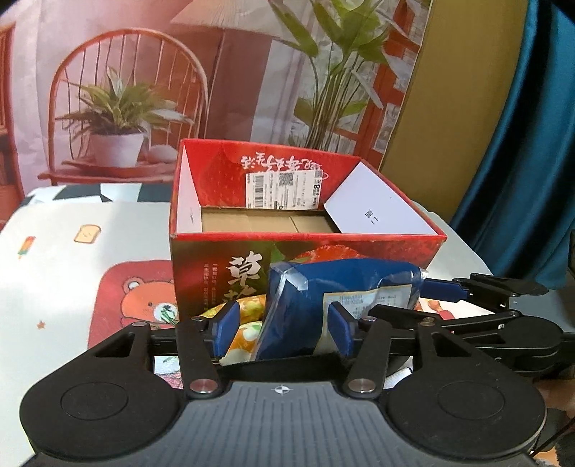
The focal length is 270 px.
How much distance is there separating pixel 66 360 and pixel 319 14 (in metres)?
0.742

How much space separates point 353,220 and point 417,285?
9.14 inches

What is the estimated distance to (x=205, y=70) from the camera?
475 millimetres

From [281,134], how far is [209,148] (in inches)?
12.16

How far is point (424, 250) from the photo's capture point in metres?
0.284

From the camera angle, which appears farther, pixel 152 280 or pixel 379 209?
pixel 379 209

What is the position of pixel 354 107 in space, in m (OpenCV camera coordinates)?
(0.185, -0.347, 0.609)

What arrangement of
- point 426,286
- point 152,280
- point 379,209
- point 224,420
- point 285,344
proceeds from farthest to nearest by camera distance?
point 379,209 > point 152,280 > point 426,286 > point 285,344 > point 224,420

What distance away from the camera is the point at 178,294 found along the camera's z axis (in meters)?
0.222

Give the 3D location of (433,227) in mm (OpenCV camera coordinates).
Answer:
(193, -19, 304)

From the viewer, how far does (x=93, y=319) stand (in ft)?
0.771

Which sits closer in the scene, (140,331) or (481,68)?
(140,331)

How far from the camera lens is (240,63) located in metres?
0.484

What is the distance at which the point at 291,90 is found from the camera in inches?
21.78

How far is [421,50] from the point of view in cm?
51.7

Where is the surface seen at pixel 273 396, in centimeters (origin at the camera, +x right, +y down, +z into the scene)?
(-0.2, 3.7, 5.7)

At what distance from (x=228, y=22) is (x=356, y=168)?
41.1 cm

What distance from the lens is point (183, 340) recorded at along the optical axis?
0.082 meters

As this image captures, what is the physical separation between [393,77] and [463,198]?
40.9 cm

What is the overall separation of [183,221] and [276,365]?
15.4cm

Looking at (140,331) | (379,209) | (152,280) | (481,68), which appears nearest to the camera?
(140,331)

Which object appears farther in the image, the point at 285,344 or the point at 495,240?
the point at 495,240

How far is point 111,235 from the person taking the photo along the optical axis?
342 millimetres
